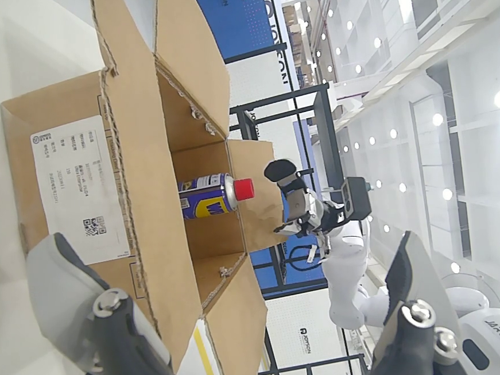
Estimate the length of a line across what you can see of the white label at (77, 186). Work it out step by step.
Actual span: about 12.7 cm
Edges: (64, 125), (94, 263)
Apparent span = sqrt((94 - 64)^2 + (263 - 125)^2) = 141 px
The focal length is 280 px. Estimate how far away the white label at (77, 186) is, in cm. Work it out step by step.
Distance = focal length * actual span / apparent span = 280 * 12.7 / 141 = 25.2 cm
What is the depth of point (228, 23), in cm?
292.3
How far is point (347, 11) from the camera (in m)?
5.70
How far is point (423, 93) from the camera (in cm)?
497.2
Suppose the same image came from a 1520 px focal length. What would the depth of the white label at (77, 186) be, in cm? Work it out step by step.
Distance = focal length * actual span / apparent span = 1520 * 12.7 / 141 = 136.9 cm
